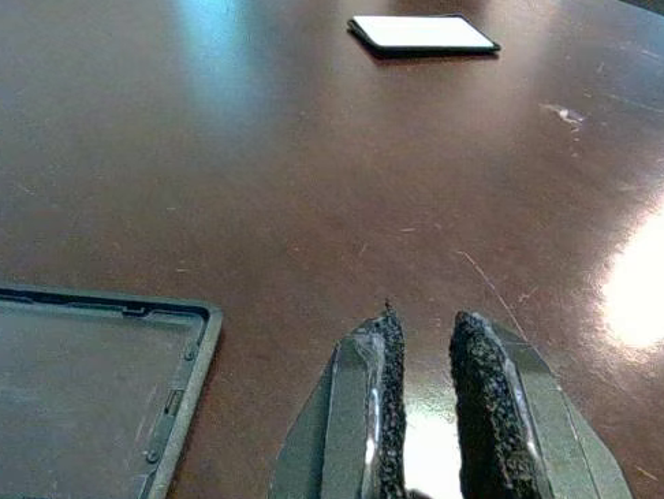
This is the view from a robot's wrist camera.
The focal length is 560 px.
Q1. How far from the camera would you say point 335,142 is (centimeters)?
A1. approx. 24.6cm

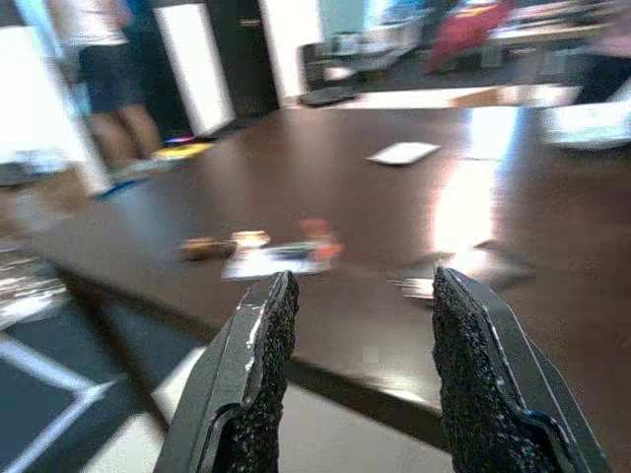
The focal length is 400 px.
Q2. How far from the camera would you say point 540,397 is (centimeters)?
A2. approx. 6.6cm

